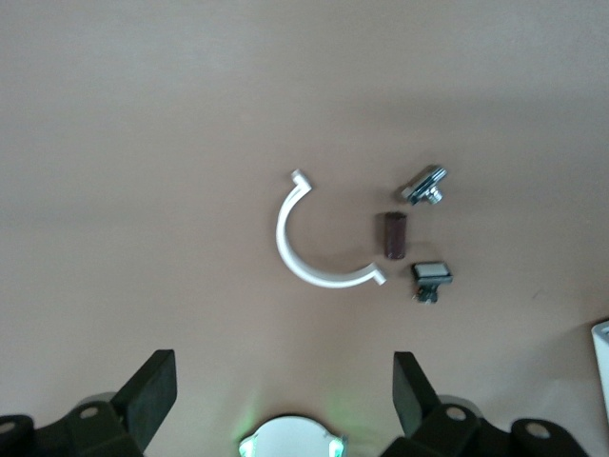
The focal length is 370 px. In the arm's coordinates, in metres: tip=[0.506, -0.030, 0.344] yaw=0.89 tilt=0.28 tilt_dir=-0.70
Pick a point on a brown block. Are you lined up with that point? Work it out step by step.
Brown block: pixel (394, 234)
Going straight down, the gripper lands at: (300, 188)
Gap right in the image: about 0.124 m
Gap up in the image: about -0.064 m
Image right, in the arm's axes = (cos(yaw), sin(yaw)) = (cos(0.89), sin(0.89)) = (0.629, 0.777)
Image up, in the arm's axes = (-sin(yaw), cos(yaw)) = (-0.777, 0.629)
Move = gap right * image right + gap up * image up = 0.124 * (0.629, 0.777) + (-0.064) * (-0.777, 0.629) = (0.128, 0.056) m
Target = tip + move = (0.506, -0.030) + (0.128, 0.056) = (0.634, 0.026) m
Length of the move = sqrt(0.128^2 + 0.056^2) = 0.140 m
Lined up (within 0.02 m)? 0.140 >= 0.02, so no
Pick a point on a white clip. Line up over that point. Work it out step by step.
White clip: pixel (298, 267)
Going straight down, the gripper lands at: (300, 188)
Gap right in the image: about -0.005 m
Gap up in the image: about -0.113 m
Image right, in the arm's axes = (cos(yaw), sin(yaw)) = (cos(0.89), sin(0.89)) = (0.629, 0.777)
Image up, in the arm's axes = (-sin(yaw), cos(yaw)) = (-0.777, 0.629)
Move = gap right * image right + gap up * image up = -0.005 * (0.629, 0.777) + (-0.113) * (-0.777, 0.629) = (0.085, -0.075) m
Target = tip + move = (0.506, -0.030) + (0.085, -0.075) = (0.591, -0.105) m
Length of the move = sqrt(0.085^2 + (-0.075)^2) = 0.113 m
Already lined up (within 0.02 m)? 0.113 >= 0.02, so no
